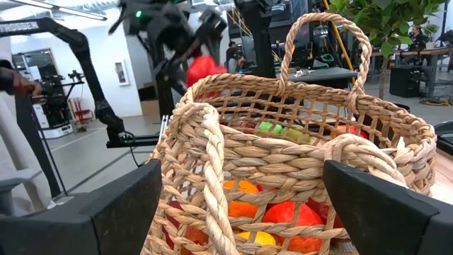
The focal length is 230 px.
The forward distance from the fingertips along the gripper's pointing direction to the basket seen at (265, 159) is 39 mm.
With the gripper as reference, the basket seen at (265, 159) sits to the right.
